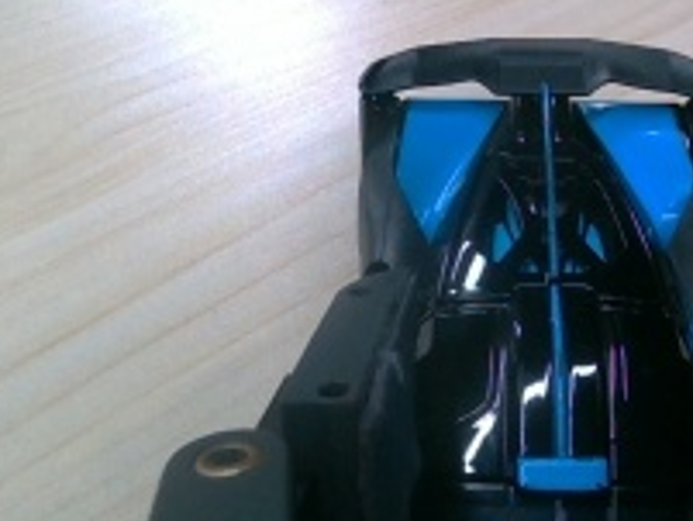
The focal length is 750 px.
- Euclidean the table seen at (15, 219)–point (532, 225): 121 millimetres
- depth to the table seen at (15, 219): 175 millimetres
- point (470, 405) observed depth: 87 millimetres
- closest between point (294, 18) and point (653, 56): point (653, 56)
